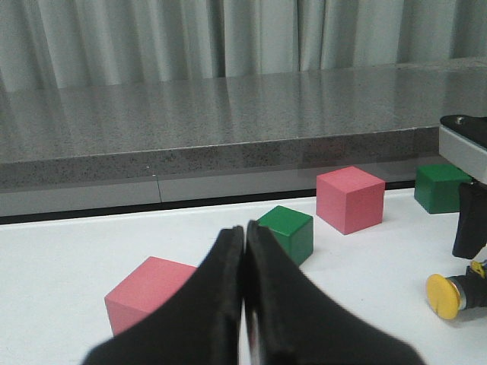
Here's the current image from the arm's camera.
For the quickest grab of the pink cube seen at (348, 193), should the gripper parked at the left or right edge of the picture be used? right
Where would you grab the pink cube seen at (348, 193), its right or left side, to pull it out toward the nearest side edge of the image? right
